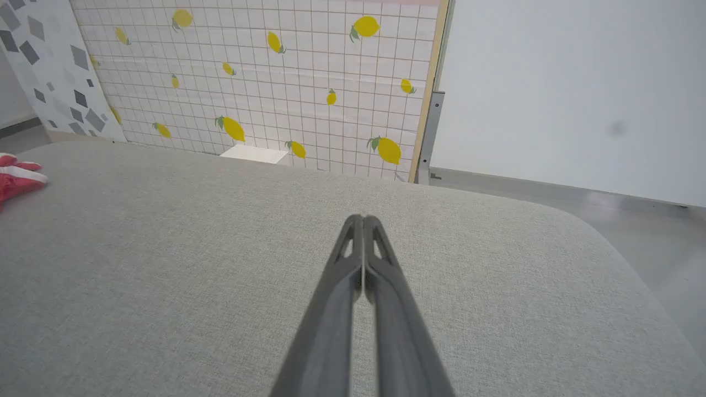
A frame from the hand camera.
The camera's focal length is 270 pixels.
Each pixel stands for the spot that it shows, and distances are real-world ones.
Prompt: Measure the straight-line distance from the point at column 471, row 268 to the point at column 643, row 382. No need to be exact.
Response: 16 centimeters

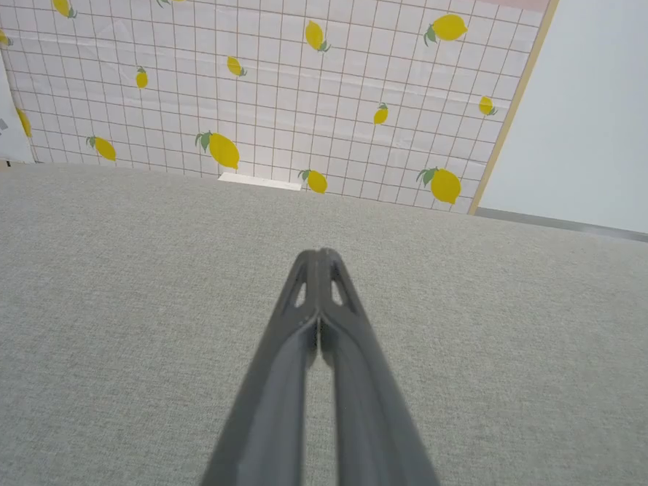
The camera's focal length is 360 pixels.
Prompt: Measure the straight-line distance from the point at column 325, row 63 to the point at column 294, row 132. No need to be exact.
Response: 16 centimeters

